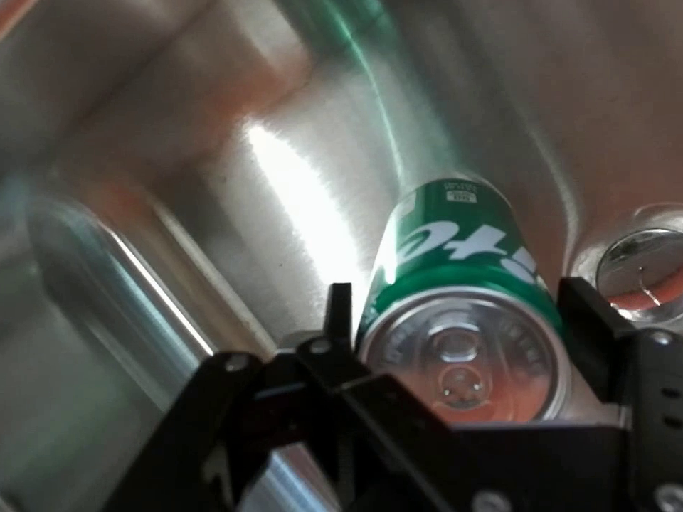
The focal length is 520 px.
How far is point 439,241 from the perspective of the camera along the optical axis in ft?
0.482

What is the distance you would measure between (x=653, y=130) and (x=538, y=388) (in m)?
0.124

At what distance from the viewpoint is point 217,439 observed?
0.306 feet

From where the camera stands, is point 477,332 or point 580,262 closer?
point 477,332

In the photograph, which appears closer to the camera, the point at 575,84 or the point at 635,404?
the point at 635,404

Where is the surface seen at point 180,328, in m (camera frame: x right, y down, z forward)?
(-0.070, 0.032, 0.231)

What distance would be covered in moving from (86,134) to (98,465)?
4.95 inches

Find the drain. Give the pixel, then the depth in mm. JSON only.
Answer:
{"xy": [656, 274], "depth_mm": 215}

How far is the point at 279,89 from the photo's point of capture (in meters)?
0.208

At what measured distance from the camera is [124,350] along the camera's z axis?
0.733 feet

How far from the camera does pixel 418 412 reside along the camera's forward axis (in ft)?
0.301

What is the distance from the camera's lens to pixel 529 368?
12.7cm

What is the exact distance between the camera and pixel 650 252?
8.35 inches

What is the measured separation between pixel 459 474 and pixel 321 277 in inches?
6.45

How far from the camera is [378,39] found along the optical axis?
0.198 meters

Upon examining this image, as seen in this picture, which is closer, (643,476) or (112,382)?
(643,476)

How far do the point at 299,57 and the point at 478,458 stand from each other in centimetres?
16.8

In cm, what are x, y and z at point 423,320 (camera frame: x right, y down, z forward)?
(2.0, 1.6, 12.8)
